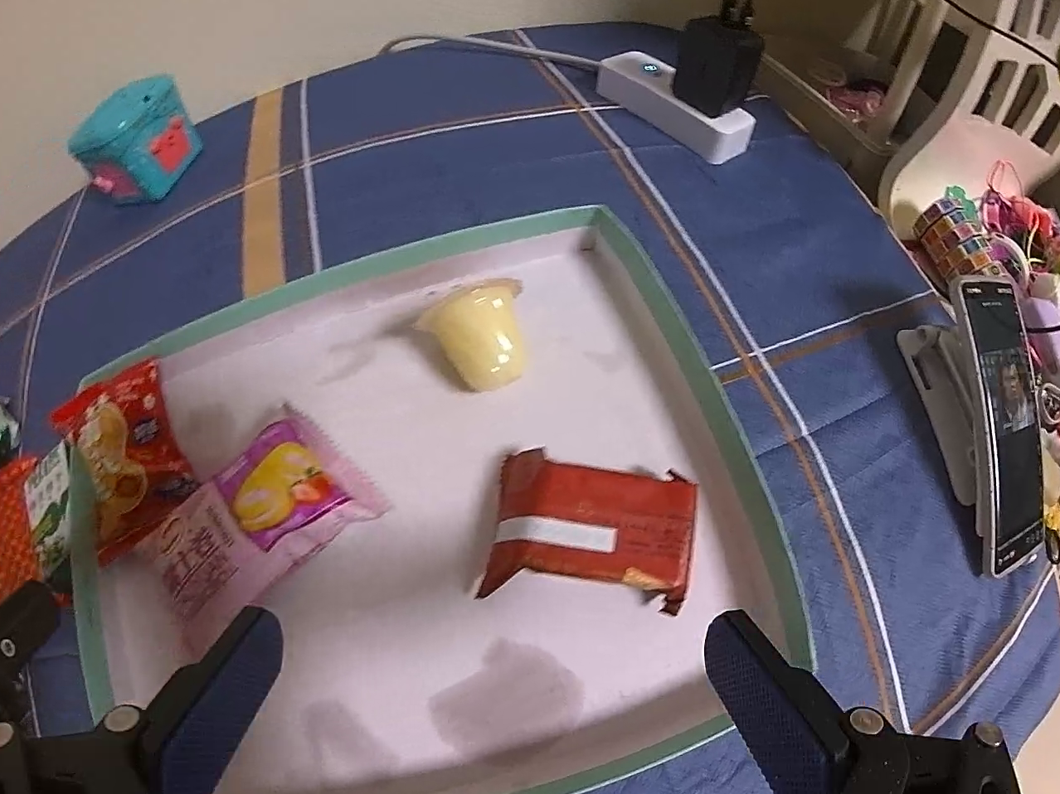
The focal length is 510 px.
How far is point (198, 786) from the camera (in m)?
0.062
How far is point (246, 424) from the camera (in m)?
0.224
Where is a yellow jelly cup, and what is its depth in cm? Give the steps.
Position in the image: (473, 324)
Edges: (463, 289), (496, 388)
Apparent span = √((496 − 463)² + (388 − 289)²) = 104 px
True span ≈ 4.2 cm
Depth = focal length × true span ÷ apparent span = 510 × 4.2 ÷ 104 = 20.6 cm
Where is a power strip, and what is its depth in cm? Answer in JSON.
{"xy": [634, 81], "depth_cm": 27.7}
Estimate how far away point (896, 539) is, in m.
0.192
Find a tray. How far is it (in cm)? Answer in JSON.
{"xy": [422, 705], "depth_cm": 18.1}
